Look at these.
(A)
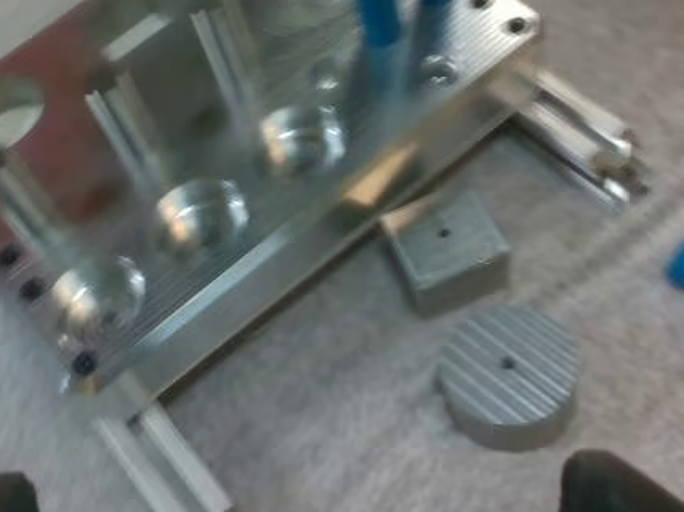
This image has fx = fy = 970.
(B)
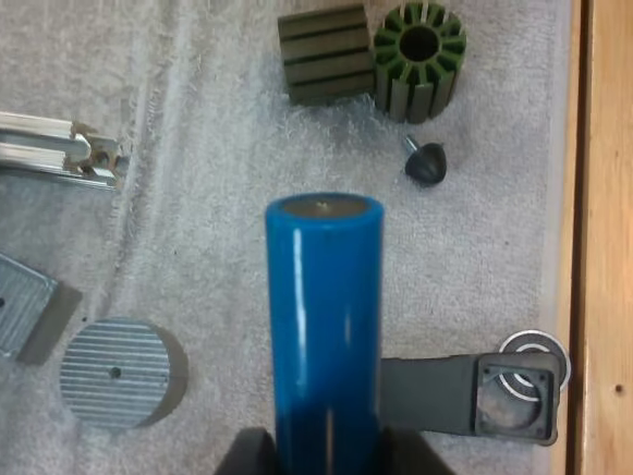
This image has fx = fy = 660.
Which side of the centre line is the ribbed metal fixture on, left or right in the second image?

left

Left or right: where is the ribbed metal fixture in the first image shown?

right

